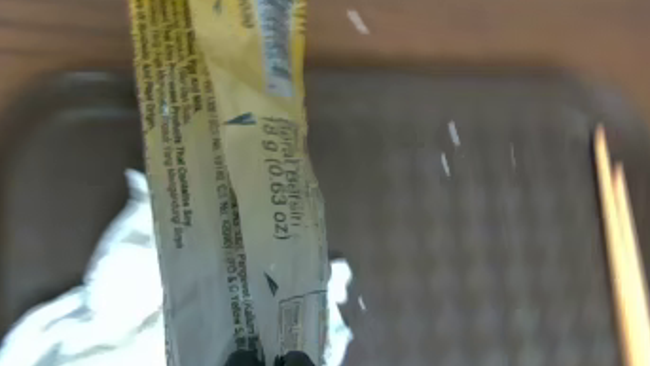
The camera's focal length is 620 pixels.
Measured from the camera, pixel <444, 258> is 273 mm away.
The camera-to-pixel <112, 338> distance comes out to 211 mm.
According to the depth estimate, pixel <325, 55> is 280 mm from the camera.
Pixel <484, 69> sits 300 mm from the camera.
